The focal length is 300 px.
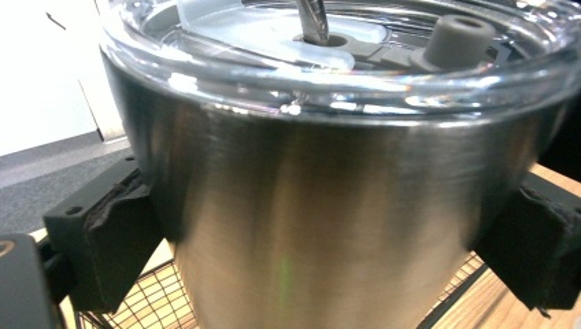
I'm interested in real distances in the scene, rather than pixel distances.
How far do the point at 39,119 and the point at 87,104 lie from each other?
208mm

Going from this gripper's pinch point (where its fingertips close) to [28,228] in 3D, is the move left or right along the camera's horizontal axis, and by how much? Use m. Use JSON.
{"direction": "left", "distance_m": 1.011}

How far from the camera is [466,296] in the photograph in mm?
289

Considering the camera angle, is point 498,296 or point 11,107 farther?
point 11,107

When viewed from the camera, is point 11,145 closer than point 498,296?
No

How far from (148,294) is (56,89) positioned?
152.3cm

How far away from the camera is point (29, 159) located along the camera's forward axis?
142.0cm

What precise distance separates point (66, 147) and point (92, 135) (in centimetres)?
13.0

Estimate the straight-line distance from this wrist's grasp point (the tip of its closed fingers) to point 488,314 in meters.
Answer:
0.28

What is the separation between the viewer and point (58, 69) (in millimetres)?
1358

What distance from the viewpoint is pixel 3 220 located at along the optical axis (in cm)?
115.4

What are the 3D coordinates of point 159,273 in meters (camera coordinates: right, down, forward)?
(-0.134, 0.111, 0.303)

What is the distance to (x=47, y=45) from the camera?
1.32m

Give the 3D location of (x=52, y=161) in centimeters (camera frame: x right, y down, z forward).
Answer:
(-115.7, -1.8, 143.4)

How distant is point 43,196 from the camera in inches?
49.44

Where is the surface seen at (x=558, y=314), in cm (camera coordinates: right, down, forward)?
(25.1, 14.1, 27.8)

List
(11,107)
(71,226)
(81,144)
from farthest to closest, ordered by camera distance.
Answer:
(81,144) > (11,107) > (71,226)

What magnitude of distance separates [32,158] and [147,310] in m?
1.61

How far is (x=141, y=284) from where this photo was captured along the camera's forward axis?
293 millimetres

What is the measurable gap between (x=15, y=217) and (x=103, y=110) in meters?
0.85

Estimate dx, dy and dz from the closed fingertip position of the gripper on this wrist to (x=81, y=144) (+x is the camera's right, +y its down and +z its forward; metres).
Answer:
(-1.086, -0.106, 1.408)

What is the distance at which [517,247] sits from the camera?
0.07 metres

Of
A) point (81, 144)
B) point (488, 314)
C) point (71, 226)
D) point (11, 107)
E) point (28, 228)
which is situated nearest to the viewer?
point (71, 226)

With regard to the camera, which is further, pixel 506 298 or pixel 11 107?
pixel 11 107

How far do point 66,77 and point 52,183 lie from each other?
497 mm

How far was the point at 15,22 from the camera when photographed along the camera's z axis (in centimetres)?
125.1

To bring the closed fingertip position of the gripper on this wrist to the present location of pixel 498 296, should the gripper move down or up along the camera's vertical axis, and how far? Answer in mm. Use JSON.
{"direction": "down", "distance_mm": 128}
